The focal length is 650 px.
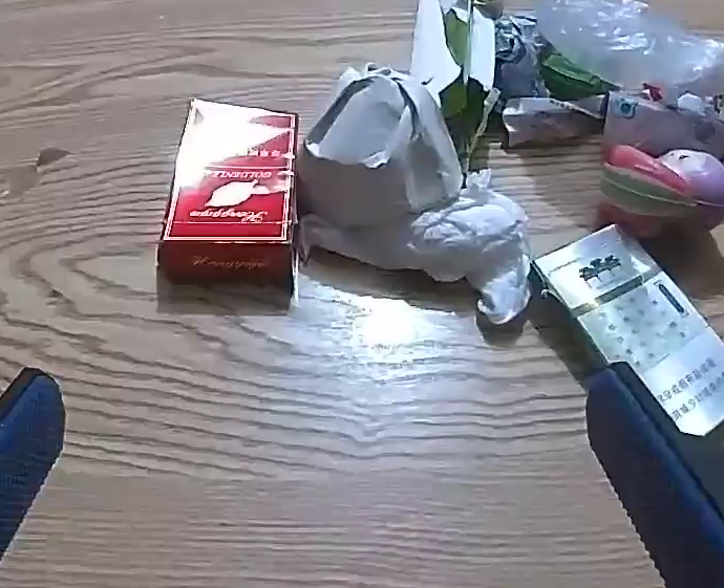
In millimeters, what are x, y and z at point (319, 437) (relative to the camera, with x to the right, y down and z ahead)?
(-15, 53, 235)

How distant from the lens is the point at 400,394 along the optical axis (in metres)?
0.245

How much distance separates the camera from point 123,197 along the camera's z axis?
11.90 inches

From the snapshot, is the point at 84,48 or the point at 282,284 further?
the point at 84,48

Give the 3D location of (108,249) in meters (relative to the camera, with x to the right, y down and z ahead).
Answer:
(-0.117, -0.018, 0.283)

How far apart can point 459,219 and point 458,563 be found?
0.134 metres

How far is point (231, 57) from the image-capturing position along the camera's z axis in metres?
0.373

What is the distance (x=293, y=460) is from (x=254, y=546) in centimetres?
3.5

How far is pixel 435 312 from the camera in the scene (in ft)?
0.879

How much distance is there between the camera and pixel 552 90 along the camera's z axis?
33.4cm

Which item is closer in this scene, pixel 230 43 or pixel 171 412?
pixel 171 412

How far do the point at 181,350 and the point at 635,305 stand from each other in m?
0.186

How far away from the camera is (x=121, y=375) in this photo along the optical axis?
0.246 m

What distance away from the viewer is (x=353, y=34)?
0.391 metres

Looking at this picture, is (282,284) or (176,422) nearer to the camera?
(176,422)

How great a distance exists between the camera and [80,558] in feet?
0.659

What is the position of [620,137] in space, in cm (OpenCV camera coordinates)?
(13.4, -7.6, 30.6)

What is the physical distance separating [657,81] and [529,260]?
120 millimetres

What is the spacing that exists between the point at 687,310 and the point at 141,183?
264 millimetres

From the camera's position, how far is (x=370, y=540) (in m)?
0.212

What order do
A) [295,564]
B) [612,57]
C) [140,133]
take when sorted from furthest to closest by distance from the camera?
[140,133] → [612,57] → [295,564]

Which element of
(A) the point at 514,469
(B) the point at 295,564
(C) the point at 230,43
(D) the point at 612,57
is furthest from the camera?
(C) the point at 230,43

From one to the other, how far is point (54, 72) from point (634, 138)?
0.352 m
